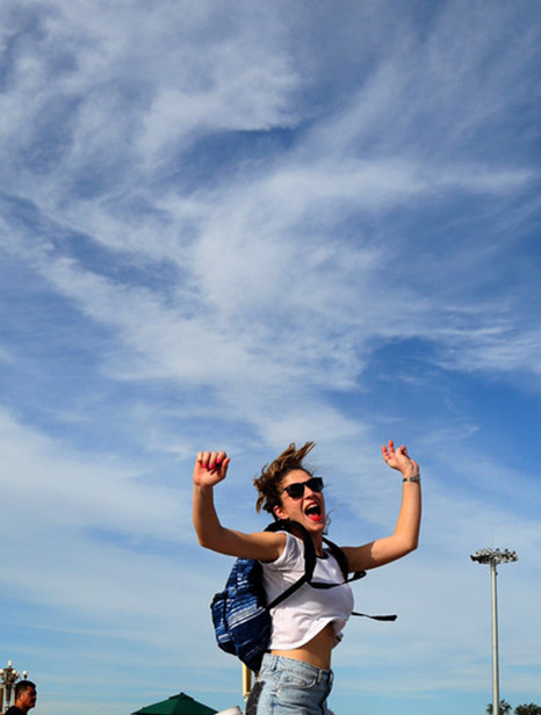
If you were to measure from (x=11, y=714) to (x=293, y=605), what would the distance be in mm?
8339

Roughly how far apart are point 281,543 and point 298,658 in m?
0.52

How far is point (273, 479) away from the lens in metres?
4.91

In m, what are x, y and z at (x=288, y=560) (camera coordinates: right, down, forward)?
(0.08, 0.88, 4.50)

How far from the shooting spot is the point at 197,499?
397cm

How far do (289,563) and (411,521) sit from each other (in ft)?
2.45

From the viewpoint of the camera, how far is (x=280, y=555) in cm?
443

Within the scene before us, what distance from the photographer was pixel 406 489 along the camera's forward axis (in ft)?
16.6

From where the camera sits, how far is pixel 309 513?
183 inches

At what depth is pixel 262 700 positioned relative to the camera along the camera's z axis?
443 cm

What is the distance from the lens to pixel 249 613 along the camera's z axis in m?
4.48

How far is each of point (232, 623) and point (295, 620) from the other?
27 centimetres

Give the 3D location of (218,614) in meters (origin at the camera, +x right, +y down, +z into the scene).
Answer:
(-0.23, 1.13, 4.57)

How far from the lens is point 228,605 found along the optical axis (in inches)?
179

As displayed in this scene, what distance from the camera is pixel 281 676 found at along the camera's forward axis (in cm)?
442

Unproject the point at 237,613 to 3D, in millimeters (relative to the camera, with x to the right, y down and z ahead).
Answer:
(-142, 1106, 4483)
